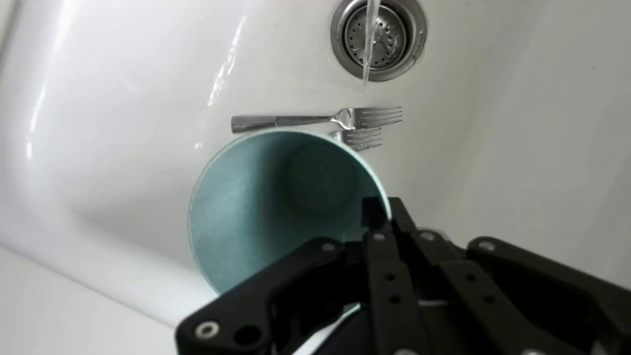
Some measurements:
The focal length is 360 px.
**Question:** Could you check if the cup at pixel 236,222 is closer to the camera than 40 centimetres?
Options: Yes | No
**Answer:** Yes

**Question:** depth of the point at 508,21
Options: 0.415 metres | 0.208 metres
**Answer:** 0.415 metres

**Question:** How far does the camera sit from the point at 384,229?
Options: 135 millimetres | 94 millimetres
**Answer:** 135 millimetres

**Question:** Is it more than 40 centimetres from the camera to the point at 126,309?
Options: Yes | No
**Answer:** No

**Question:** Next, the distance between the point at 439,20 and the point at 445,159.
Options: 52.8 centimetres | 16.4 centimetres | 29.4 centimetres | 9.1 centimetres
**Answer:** 16.4 centimetres

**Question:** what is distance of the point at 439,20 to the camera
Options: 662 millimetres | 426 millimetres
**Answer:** 426 millimetres

